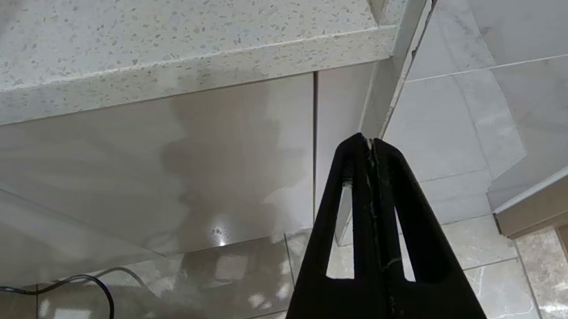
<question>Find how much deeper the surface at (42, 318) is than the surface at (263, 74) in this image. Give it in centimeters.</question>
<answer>85 centimetres</answer>
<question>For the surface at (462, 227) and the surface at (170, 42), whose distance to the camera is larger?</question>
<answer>the surface at (462, 227)</answer>
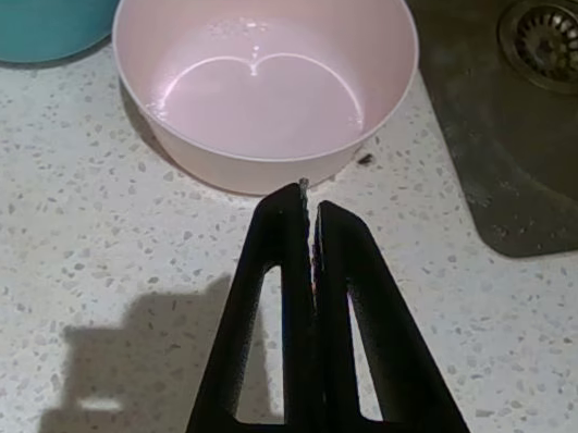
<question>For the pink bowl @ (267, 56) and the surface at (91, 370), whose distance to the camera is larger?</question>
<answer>the pink bowl @ (267, 56)</answer>
